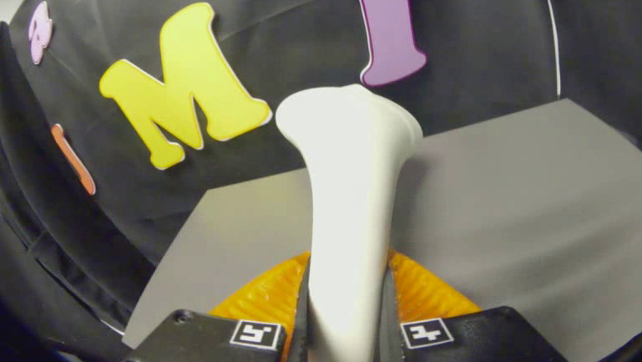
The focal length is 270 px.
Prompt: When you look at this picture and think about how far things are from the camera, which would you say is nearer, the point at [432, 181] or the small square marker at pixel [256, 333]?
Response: the small square marker at pixel [256, 333]

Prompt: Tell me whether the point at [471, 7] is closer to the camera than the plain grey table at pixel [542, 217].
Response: nope

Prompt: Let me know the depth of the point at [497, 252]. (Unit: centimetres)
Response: 14.2 cm

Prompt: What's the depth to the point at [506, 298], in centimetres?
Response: 11.2 cm

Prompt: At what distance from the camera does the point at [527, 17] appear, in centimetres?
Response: 28.7 cm

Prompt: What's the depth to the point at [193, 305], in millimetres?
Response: 198 mm

